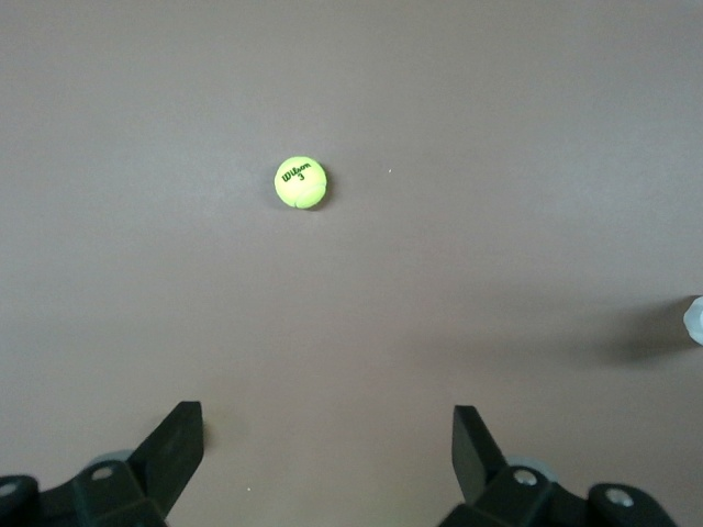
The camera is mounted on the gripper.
Input: Is the separation between the ball at (301, 180) and the tool tip below 100 cm?
Options: Yes | No
Output: Yes
